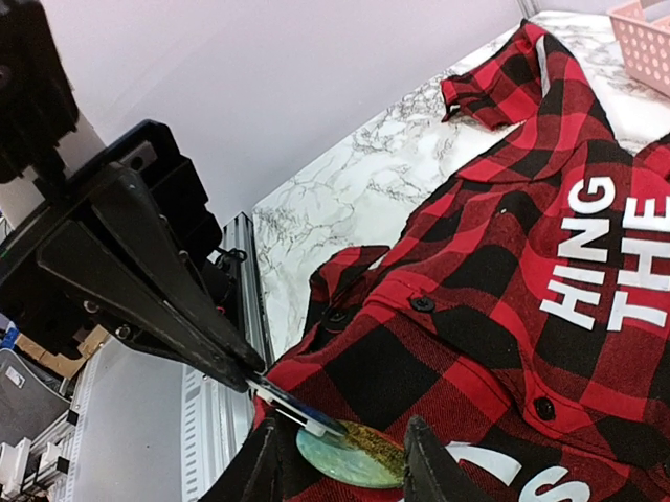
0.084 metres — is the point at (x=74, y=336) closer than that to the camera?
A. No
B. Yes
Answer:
A
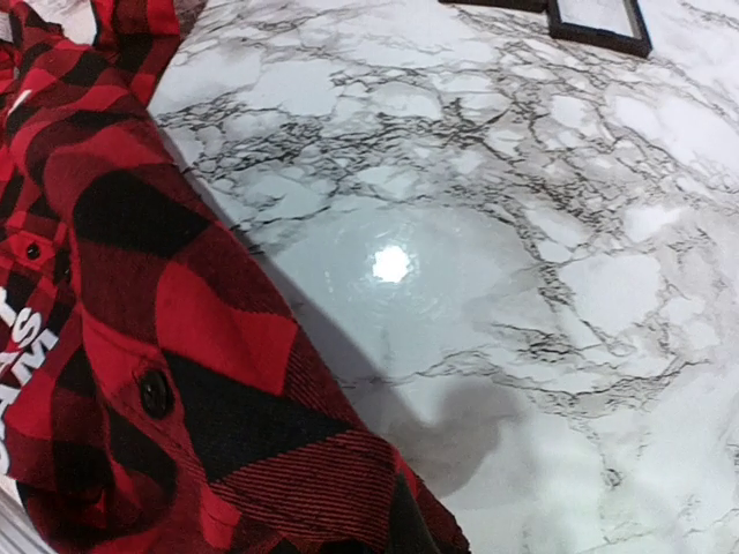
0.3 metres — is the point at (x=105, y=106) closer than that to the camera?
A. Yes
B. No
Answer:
A
